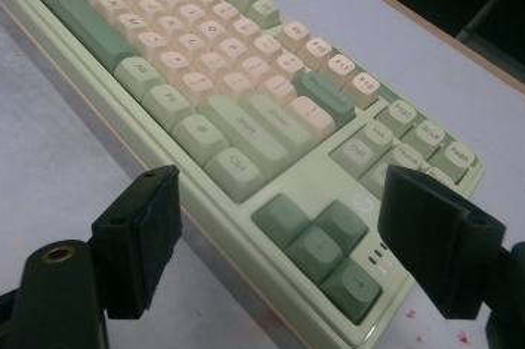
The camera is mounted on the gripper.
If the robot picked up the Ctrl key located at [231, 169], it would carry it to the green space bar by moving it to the left in the frame.
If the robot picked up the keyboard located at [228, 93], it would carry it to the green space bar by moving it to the left in the frame.
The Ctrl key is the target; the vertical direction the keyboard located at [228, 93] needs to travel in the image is down.
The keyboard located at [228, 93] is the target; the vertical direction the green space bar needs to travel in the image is down.
